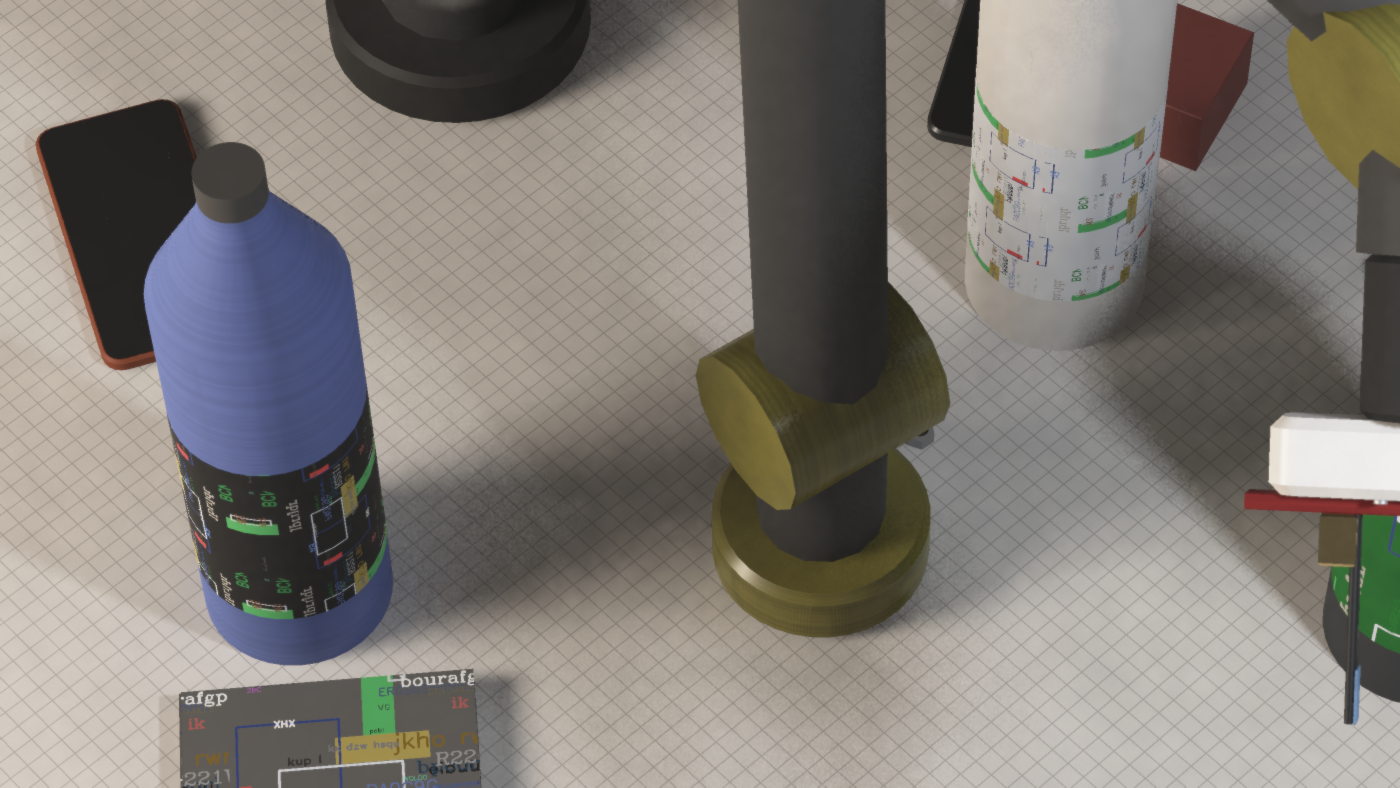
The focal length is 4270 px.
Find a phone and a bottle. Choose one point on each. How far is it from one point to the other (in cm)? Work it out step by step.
Phone: at (119, 212), depth ≈ 211.1 cm
Bottle: at (270, 417), depth ≈ 180.6 cm
Gap across the image ≈ 14.5 cm
Depth gap = 211.1 − 180.6 = 30.5 cm
Distance = √(gap across the image² + depth gap²) = √(14.5² + 30.5²) = 33.8 cm
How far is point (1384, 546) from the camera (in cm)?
186.0
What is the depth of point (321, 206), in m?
2.121
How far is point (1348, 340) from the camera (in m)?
2.064
